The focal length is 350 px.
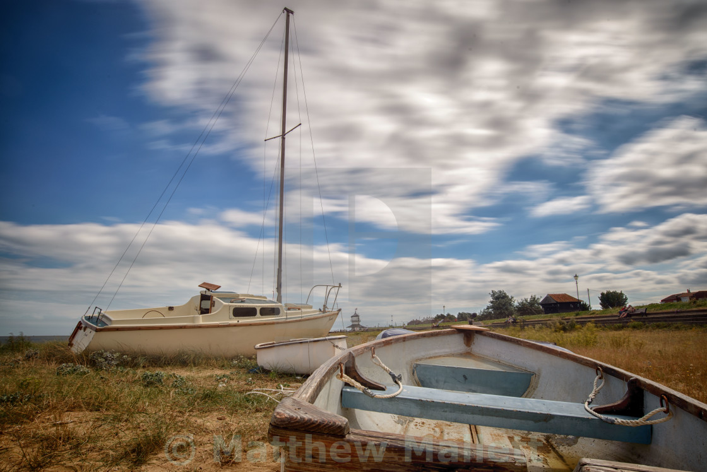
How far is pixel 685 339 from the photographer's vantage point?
48.9 ft

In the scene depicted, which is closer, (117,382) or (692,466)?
(692,466)

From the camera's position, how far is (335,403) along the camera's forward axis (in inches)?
112

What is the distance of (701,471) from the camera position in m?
2.07

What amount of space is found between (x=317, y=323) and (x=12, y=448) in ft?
28.4

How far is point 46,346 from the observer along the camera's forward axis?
33.8 feet

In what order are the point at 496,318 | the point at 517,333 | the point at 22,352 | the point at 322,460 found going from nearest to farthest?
the point at 322,460
the point at 22,352
the point at 517,333
the point at 496,318

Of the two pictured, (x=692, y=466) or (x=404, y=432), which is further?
(x=404, y=432)

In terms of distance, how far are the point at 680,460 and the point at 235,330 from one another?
10082mm

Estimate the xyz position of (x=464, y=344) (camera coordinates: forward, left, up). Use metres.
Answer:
(6.09, -1.95, -1.91)

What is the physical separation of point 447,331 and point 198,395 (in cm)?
420

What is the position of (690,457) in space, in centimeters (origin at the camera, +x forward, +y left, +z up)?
(216, -210, -138)

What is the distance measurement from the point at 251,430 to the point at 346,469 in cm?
322

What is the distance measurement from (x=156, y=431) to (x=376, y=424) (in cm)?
242

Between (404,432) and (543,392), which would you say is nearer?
(404,432)

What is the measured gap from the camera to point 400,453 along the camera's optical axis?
5.22 feet

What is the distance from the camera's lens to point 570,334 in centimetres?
1552

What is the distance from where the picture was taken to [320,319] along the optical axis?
11.8 meters

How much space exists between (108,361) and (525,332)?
17.6m

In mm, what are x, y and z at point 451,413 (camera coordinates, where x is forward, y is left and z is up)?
(2832, -802, -1447)

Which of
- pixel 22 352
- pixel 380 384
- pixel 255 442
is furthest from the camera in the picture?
pixel 22 352

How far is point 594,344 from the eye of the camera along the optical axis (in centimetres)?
1314

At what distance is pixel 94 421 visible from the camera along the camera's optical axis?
4.04m
